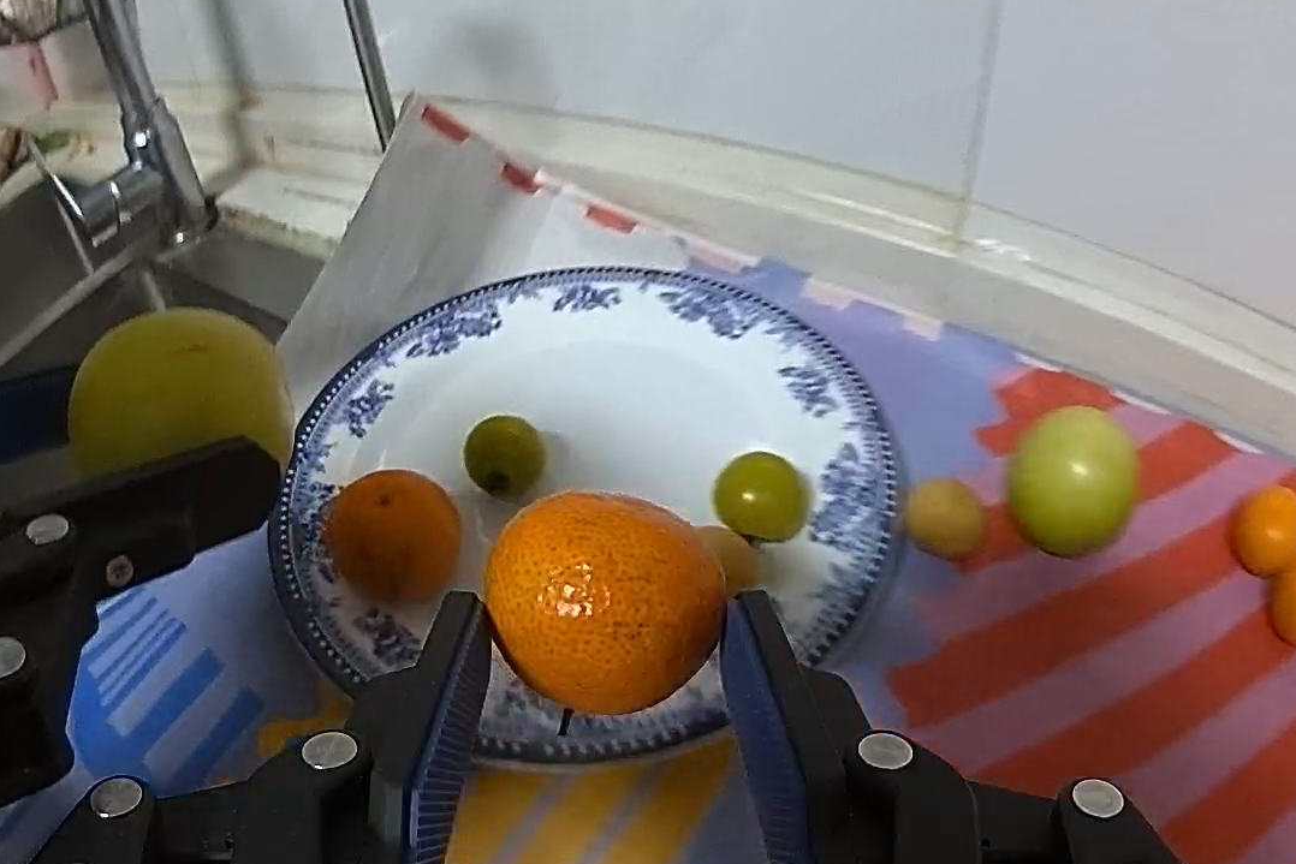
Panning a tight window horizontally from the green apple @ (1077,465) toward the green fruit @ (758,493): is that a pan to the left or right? left
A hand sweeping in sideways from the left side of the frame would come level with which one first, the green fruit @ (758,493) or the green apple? the green fruit
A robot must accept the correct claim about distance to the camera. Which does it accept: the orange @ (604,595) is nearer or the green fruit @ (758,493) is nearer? the orange is nearer
